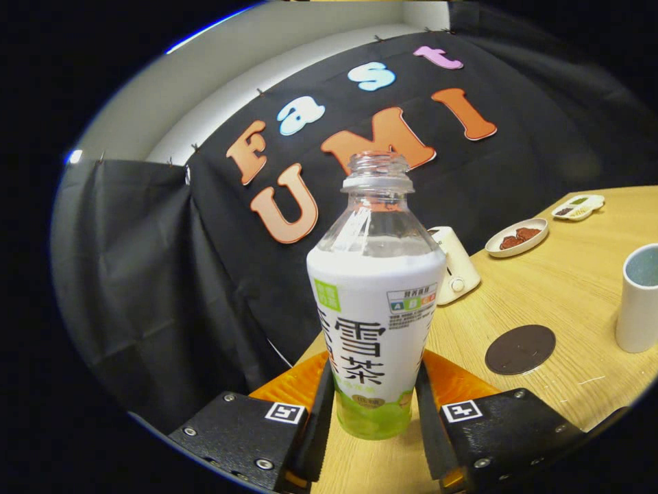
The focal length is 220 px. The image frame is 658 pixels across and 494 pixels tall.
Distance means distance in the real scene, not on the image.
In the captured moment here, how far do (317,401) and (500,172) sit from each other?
892mm

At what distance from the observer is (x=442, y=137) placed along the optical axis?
656 mm

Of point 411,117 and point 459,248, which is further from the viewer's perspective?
point 411,117

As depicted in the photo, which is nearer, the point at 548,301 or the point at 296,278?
the point at 548,301

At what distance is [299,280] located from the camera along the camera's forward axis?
0.920 m

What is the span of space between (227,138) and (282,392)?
4.533 ft

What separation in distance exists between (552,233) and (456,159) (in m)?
0.447

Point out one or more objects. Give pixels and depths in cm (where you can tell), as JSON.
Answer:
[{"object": "small divided white tray", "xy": [578, 207]}, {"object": "wooden table", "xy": [561, 296], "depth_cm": 18.5}, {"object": "dark round coaster", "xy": [520, 348], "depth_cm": 16.5}, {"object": "uncapped clear bottle", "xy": [375, 302]}, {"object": "white cup", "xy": [647, 296]}, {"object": "small white appliance", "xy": [457, 269], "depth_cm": 38.5}]

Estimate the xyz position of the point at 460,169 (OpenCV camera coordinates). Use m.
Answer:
(0.443, -0.325, 0.648)

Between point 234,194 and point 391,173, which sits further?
point 234,194

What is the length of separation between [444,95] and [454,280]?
861mm

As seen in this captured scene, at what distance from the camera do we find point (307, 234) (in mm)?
881

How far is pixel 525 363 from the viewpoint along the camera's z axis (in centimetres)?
14.0

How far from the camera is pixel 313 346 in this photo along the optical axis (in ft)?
2.106

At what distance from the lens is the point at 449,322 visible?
1.085 ft

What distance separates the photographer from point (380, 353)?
0.081 metres

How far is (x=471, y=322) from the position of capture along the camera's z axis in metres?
0.292

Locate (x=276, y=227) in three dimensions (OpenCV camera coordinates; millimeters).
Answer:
(-223, -94, 930)
